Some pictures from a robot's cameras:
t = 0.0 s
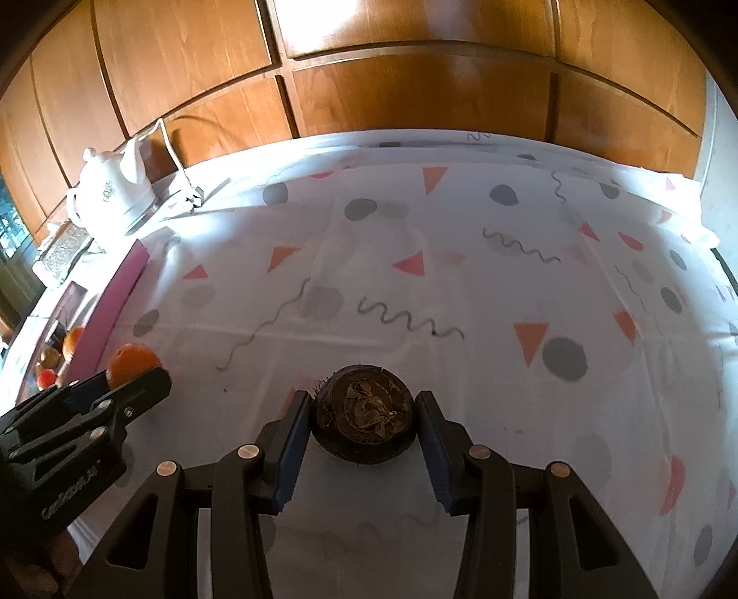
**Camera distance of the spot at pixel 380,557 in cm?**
About 8.6 cm.

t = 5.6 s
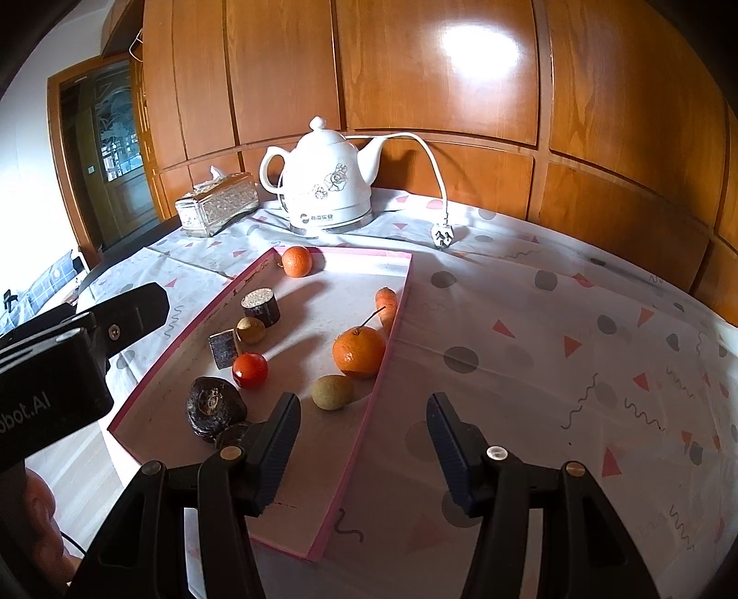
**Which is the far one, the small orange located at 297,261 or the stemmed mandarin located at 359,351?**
The small orange.

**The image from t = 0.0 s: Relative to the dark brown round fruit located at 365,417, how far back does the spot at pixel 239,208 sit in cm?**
About 17.3 cm.

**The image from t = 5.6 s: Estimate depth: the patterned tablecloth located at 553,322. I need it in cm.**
About 25.7 cm.

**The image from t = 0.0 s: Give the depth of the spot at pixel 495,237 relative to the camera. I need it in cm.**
About 19.9 cm.

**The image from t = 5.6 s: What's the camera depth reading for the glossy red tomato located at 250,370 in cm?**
About 20.1 cm.

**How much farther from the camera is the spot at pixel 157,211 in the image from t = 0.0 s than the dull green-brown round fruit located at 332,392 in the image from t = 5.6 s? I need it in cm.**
19.2 cm.

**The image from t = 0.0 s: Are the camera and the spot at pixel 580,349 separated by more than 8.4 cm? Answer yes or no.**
Yes.

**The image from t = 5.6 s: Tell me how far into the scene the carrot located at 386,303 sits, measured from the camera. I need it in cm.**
About 26.0 cm.

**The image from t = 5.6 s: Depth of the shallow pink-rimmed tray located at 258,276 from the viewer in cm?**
About 33.1 cm.

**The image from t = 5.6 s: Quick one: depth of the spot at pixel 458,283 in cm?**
About 30.7 cm.

